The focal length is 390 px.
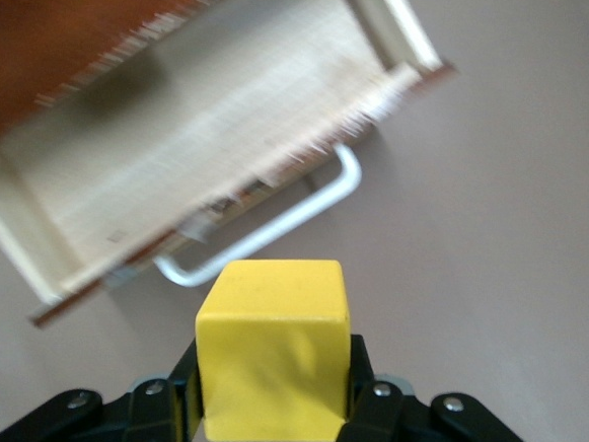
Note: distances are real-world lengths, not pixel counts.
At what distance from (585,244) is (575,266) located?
2.7cm

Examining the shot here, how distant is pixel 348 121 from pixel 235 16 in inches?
5.42

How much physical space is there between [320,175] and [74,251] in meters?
0.249

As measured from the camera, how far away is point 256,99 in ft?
1.020

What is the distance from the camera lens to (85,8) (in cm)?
22.1

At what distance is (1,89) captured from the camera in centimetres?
22.9

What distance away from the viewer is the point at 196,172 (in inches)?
12.60

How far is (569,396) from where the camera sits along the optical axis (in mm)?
459

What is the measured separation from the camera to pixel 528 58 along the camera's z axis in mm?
415

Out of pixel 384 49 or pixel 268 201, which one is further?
pixel 268 201

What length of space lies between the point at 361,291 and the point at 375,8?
29.2 centimetres

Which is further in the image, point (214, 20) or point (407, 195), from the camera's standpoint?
point (407, 195)

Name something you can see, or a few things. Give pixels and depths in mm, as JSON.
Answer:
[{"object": "block", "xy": [273, 349], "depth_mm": 129}, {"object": "handle", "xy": [275, 228], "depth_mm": 300}]

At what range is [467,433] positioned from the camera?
94 mm

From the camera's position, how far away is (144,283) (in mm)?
454

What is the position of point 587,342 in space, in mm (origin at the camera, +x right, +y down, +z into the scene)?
(347, 144, 451)

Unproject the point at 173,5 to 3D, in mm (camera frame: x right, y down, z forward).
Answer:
(-68, -121, 219)
